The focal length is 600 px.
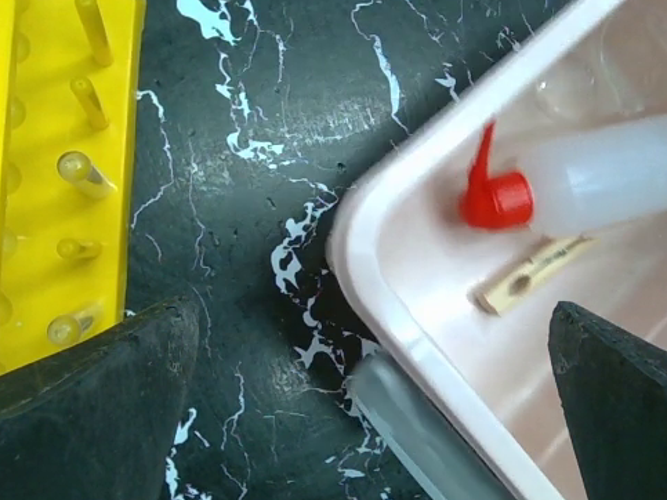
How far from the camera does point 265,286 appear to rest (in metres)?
0.339

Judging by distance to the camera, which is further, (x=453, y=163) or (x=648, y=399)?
(x=453, y=163)

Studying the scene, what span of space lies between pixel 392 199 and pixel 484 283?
0.193 m

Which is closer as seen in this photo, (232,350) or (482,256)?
(232,350)

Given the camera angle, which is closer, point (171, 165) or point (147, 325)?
point (147, 325)

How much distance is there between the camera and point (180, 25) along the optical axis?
0.328 m

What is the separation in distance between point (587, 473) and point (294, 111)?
26.7cm

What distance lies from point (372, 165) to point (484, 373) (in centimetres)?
14.6

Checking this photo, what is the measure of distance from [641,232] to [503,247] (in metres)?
0.108

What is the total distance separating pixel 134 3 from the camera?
31.0 cm

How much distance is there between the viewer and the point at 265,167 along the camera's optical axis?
340 mm

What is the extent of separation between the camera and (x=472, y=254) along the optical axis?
14.39 inches

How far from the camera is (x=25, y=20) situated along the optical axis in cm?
29.8

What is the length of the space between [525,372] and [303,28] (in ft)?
0.822

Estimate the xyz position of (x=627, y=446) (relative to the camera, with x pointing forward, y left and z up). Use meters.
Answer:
(0.100, -0.051, -0.034)

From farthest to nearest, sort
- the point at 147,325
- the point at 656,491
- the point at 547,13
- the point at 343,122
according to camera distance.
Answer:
the point at 547,13 > the point at 343,122 > the point at 147,325 > the point at 656,491

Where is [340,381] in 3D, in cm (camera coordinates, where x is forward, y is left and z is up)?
(34.9, -0.5, -7.6)

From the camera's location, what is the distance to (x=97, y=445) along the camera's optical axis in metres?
0.101

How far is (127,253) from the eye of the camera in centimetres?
32.1

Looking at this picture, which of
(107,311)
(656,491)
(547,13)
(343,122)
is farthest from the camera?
(547,13)

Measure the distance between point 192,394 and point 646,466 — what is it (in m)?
0.271

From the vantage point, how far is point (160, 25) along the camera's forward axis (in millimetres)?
326

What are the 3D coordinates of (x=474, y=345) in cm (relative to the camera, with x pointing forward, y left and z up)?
(36.6, -8.8, -5.9)
